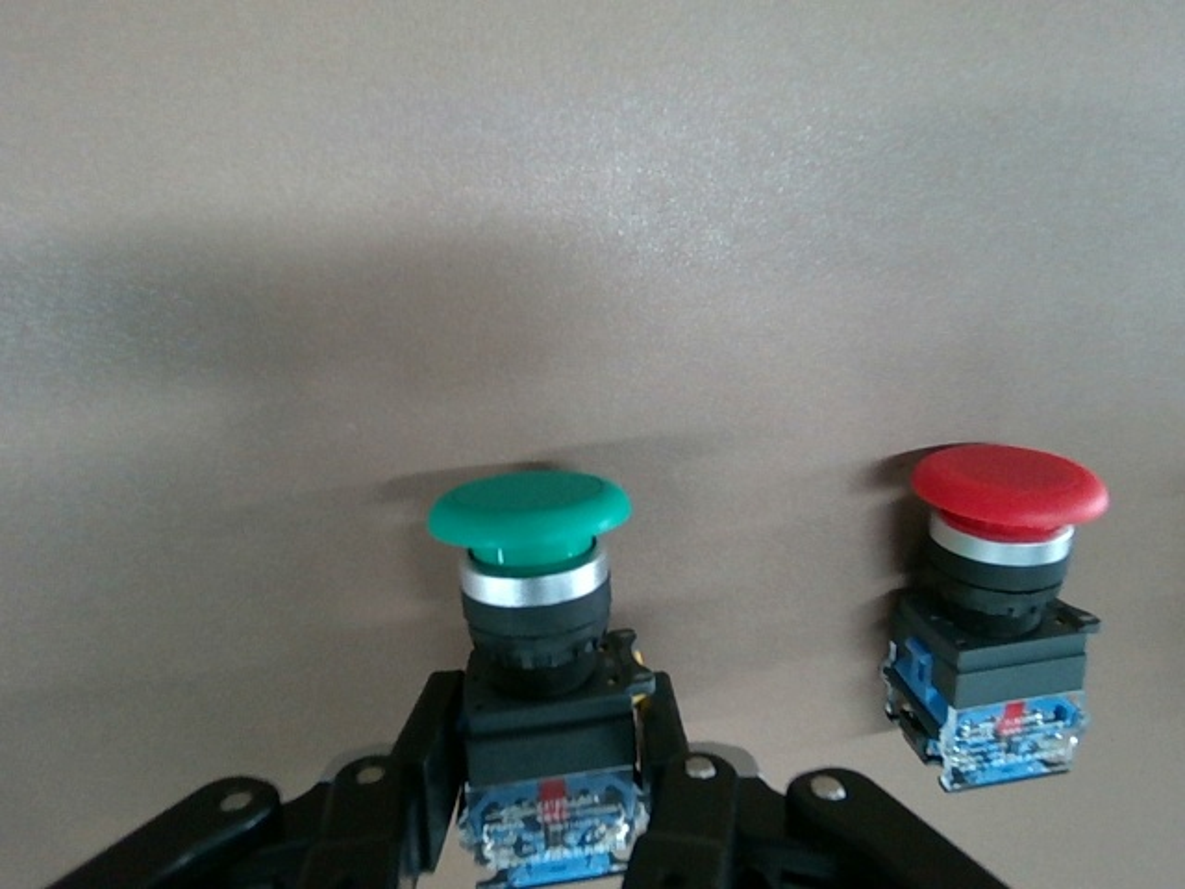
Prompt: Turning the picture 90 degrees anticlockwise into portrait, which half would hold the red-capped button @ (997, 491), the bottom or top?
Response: top

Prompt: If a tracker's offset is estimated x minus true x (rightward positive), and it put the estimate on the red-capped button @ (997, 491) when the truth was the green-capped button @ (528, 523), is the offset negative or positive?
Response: positive

